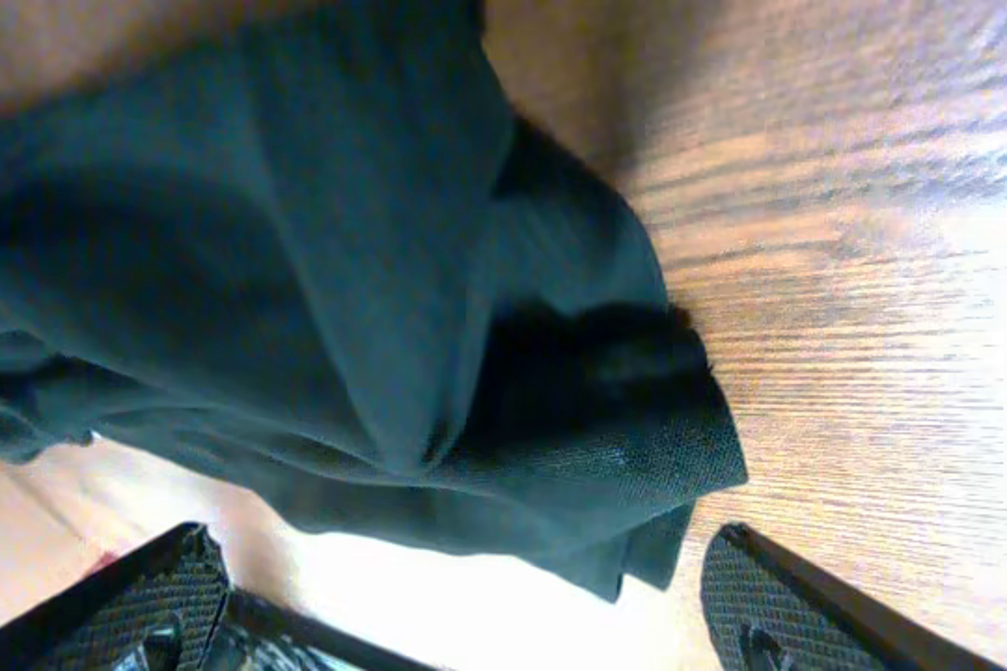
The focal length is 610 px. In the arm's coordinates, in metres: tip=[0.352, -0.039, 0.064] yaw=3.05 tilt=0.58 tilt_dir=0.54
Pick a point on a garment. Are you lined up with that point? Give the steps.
Garment: pixel (455, 364)
Where the gripper would land: (597, 313)
Error right in the picture ≈ -0.023 m
Error up in the picture ≈ -0.008 m
Picture right, in the arm's axes = (cos(yaw), sin(yaw)) = (cos(3.05), sin(3.05)) = (-0.996, 0.091)
Picture up, in the arm's axes = (-sin(yaw), cos(yaw)) = (-0.091, -0.996)
Move = error right × picture right + error up × picture up = -0.023 × (-0.996, 0.091) + (-0.008) × (-0.091, -0.996) = (0.024, 0.006) m
Goal = tip + move = (0.352, -0.039) + (0.024, 0.006) = (0.376, -0.033) m
Length of the move = √(0.024² + 0.006²) = 0.025 m
Lined up (within 0.02 m)? 0.025 ≥ 0.02, so no
